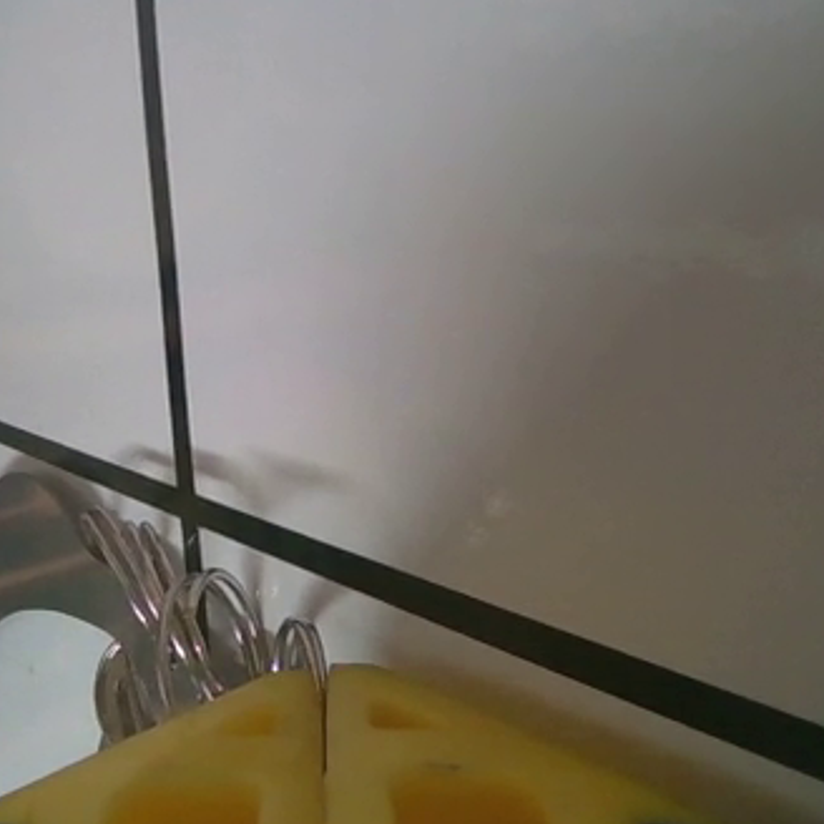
shift to point the jaws at the white tile seen at (21, 224): Left: 1.7 inches / up: 1.0 inches.
the white tile seen at (21, 224) forward distance from tips along the gripper's axis: 2.7 inches.
